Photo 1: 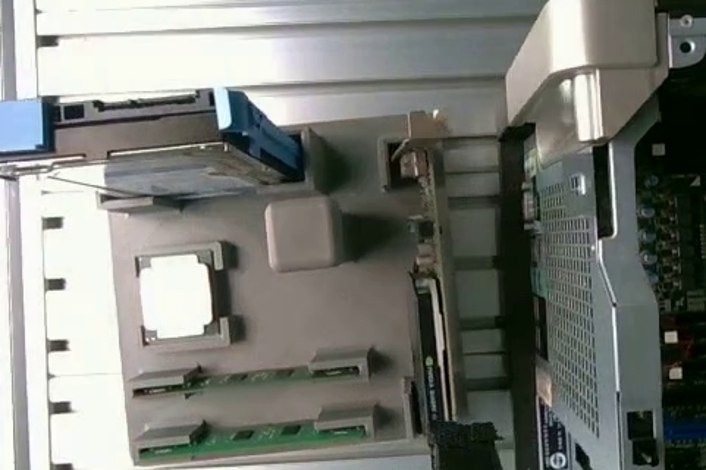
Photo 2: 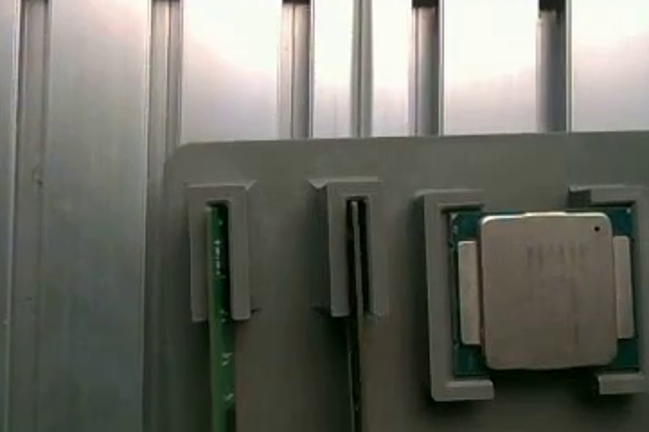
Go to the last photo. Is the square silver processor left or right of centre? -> right
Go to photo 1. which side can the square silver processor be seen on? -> left
